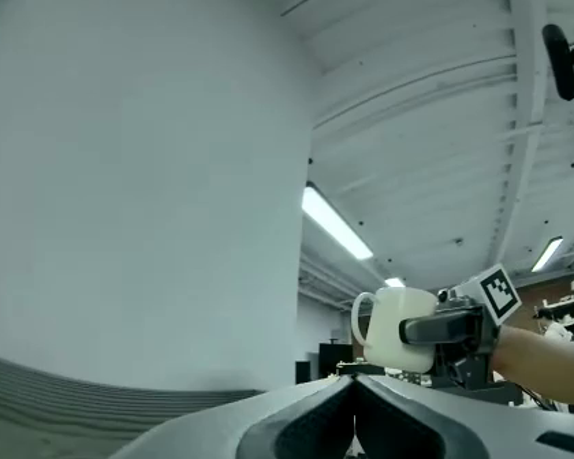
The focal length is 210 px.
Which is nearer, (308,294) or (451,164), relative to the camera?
(451,164)

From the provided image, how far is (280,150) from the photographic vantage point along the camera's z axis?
532 millimetres

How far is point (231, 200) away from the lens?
1.175 ft

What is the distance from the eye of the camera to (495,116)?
1.027m

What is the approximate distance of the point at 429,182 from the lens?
1.719 metres

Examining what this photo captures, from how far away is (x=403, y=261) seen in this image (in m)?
3.065

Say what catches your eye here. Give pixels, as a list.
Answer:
- cup (395, 331)

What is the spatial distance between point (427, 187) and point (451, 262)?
2.117 metres

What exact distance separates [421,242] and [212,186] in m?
3.002

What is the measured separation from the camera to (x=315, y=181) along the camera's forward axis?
1.985 m

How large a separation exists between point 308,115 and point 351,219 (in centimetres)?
179.2

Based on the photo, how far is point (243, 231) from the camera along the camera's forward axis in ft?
1.167

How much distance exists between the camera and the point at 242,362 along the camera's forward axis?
0.262 metres

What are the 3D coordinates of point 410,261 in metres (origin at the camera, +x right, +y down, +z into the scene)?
(2.071, 0.491, 3.037)

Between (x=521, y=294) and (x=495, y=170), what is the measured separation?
3.561 metres

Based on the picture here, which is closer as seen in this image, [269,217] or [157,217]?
[157,217]

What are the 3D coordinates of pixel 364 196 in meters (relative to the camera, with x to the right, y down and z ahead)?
(0.774, -0.367, 2.043)

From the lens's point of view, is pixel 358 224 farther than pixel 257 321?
Yes
